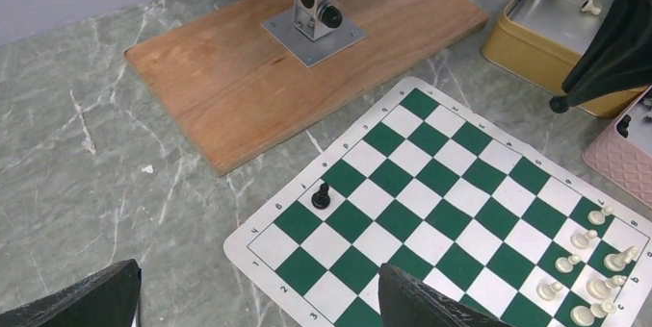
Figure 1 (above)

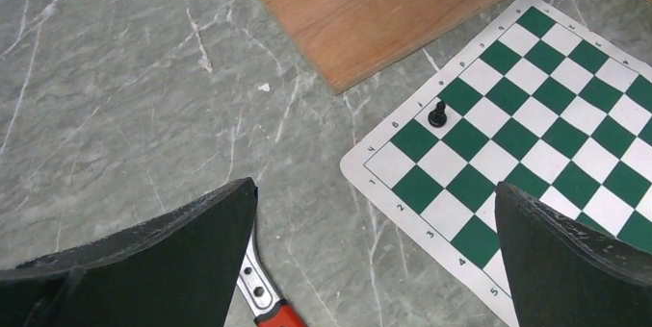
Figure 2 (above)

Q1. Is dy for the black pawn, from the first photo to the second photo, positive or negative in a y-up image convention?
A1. Positive.

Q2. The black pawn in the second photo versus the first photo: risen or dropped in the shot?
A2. Risen.

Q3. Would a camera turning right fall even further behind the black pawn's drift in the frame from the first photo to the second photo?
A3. No.

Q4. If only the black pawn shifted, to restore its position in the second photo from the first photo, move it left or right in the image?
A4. Right.

